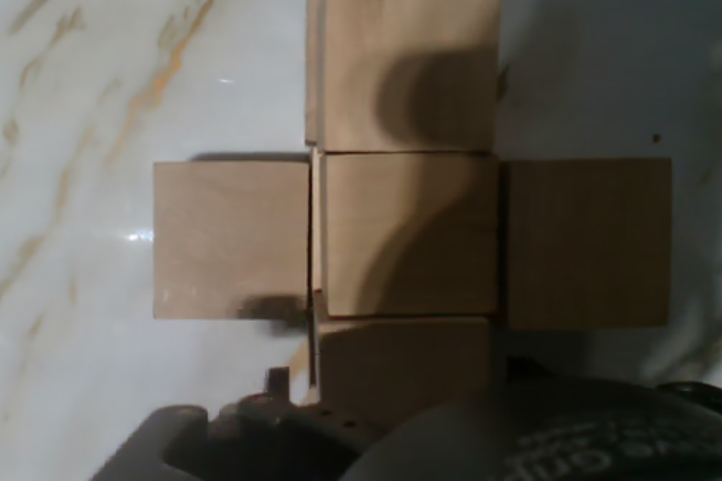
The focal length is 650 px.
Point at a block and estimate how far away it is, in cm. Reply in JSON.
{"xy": [570, 302], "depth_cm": 21.6}
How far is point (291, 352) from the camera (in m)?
0.325
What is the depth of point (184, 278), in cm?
24.4
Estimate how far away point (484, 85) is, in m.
0.206
